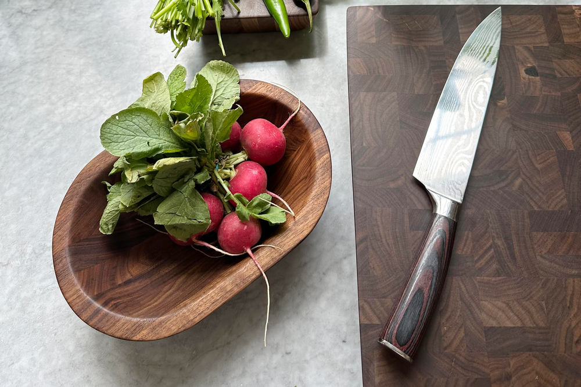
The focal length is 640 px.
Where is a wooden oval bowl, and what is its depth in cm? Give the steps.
Location: (164, 267)
Opposite edges: (71, 304), (326, 149)
Span in pixels = √((326 - 71)² + (304 - 149)²) = 298 px
Real span ≈ 26.1 cm
Distance from the camera = focal length × real span / span in pixels = 640 × 26.1 / 298 = 56.1 cm
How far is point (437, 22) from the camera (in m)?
0.680
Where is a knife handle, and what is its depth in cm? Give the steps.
Location: (420, 290)
Opposite edges: (396, 353), (447, 218)
Span in pixels = √((447 - 396)² + (353 - 218)²) = 144 px
Real span ≈ 12.6 cm
Distance from the camera = focal length × real span / span in pixels = 640 × 12.6 / 144 = 56.0 cm
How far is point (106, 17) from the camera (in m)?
0.811
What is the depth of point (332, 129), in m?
0.728
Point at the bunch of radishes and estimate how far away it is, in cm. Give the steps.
Location: (194, 160)
Opposite edges: (140, 97), (264, 276)
Span in pixels = √((264 - 140)² + (276 - 97)²) = 218 px
Real span ≈ 18.3 cm
Distance from the camera = focal length × real span / span in pixels = 640 × 18.3 / 218 = 53.7 cm
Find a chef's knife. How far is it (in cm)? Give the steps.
Location: (445, 181)
Opposite edges: (401, 355), (491, 13)
Span in pixels = √((491 - 401)² + (355 - 13)²) = 354 px
Real span ≈ 33.6 cm
Distance from the camera = focal length × real span / span in pixels = 640 × 33.6 / 354 = 60.7 cm
